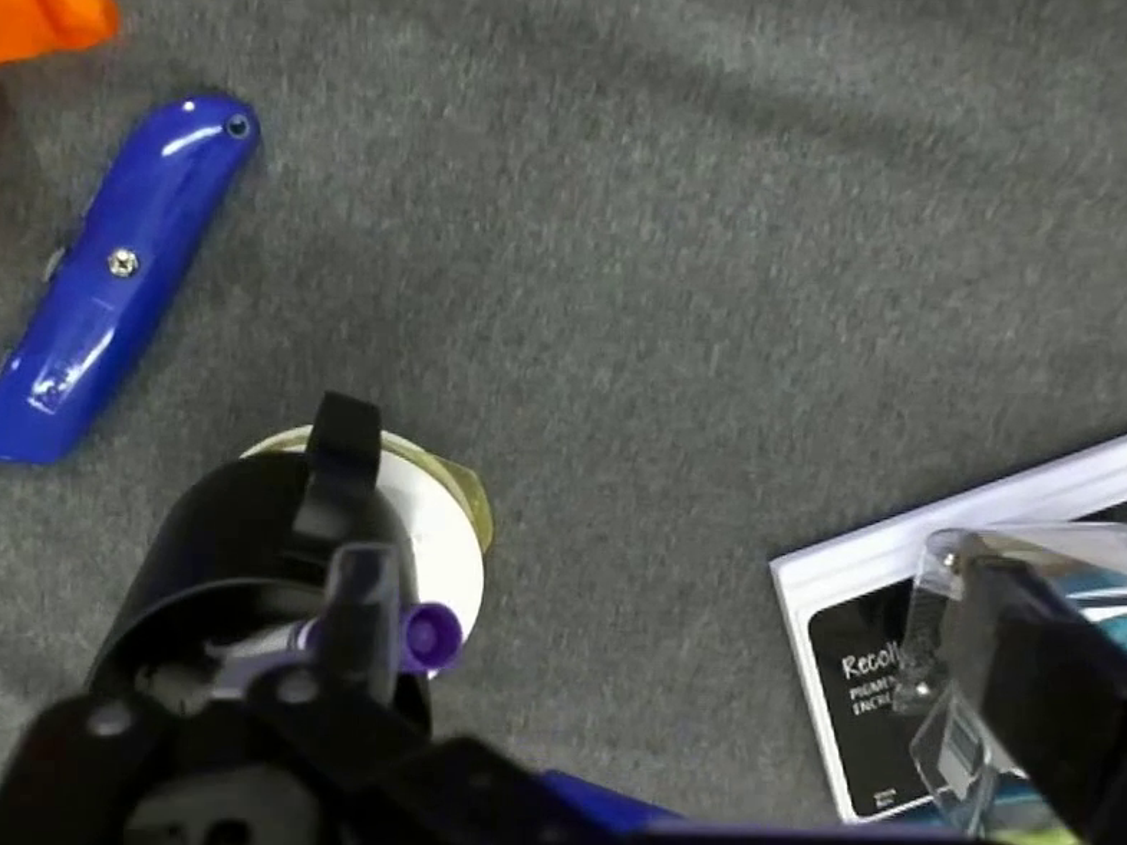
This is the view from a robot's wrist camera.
Vertical direction in the photo, the white-framed black tablet-like pack at x=1038, y=510 to the blue utility knife at x=109, y=294: up.
Horizontal move in the image needed to bring the spool at x=450, y=537 to the blue utility knife at x=109, y=294: left.
Judged by distance to the camera, the cup at x=188, y=530 versus the white-framed black tablet-like pack at x=1038, y=510 is closer.
The photo shows the cup at x=188, y=530, relative to the spool at x=450, y=537, on the left.
To place the cup at x=188, y=530 at the white-framed black tablet-like pack at x=1038, y=510, the robot would have to move it horizontally to the right in the image.
For the blue utility knife at x=109, y=294 versus the cup at x=188, y=530 in the camera frame, the vertical direction is up.
In image terms, the vertical direction the spool at x=450, y=537 must move to reach the blue utility knife at x=109, y=294 is up.
